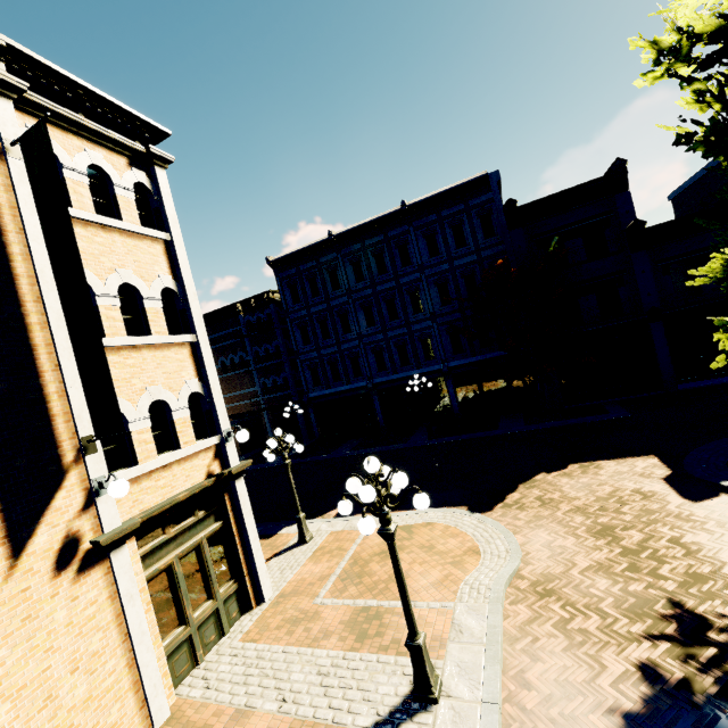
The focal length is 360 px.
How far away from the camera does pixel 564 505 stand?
1016 cm

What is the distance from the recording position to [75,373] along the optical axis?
619cm

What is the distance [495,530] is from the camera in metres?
9.70

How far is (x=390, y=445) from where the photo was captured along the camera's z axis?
21.0 metres

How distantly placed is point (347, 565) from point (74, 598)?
5959 mm

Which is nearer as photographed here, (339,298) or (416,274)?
(416,274)

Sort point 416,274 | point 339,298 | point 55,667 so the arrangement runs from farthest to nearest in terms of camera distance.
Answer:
1. point 339,298
2. point 416,274
3. point 55,667

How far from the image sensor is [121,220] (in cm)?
785

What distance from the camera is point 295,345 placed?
25.9 m

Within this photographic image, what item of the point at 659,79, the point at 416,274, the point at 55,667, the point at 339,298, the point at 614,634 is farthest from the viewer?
the point at 339,298

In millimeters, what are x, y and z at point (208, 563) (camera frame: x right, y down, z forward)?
(-3419, 4396, 8016)

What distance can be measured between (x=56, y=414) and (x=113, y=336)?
1.82 m

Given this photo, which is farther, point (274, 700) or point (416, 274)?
point (416, 274)

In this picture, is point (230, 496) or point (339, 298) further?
point (339, 298)

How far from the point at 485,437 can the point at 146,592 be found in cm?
1526

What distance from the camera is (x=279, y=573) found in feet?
32.9

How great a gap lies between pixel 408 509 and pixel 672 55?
510 inches

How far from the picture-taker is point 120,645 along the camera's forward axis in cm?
596

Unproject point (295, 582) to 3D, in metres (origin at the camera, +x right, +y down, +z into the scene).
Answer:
(-1.78, 5.68, 9.44)

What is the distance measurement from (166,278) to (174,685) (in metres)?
8.28

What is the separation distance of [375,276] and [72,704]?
2150 centimetres

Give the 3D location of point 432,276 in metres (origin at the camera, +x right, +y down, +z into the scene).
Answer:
(4.15, -5.25, 21.95)

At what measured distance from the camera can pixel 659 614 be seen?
6062mm
